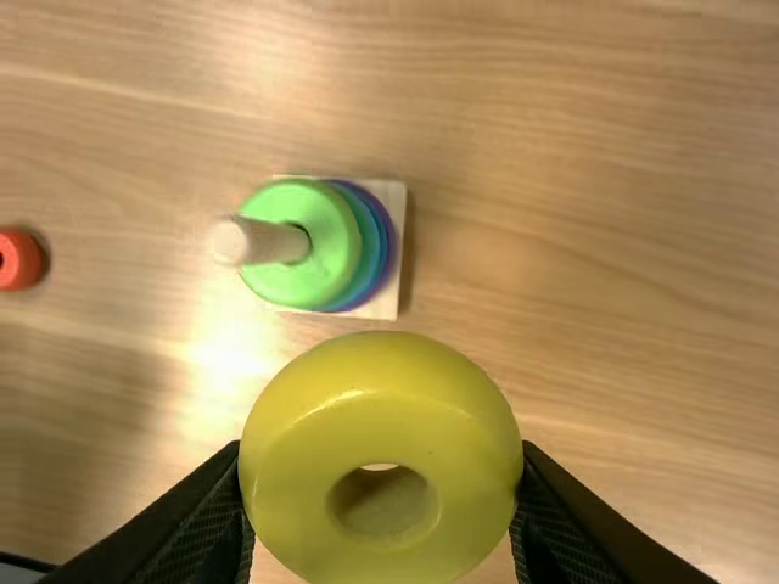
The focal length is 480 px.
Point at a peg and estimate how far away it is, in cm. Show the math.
Pixel: (274, 242)
Edges: (258, 220), (263, 262)
Apparent size = √((263 − 258)² + (262 − 220)²) = 42 px
Actual size ≈ 1.2 cm
Depth = focal length × actual size ÷ apparent size = 480 × 1.2 ÷ 42 = 13.7 cm
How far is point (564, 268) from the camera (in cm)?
30.1
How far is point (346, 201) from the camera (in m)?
0.21
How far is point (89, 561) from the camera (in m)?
0.05
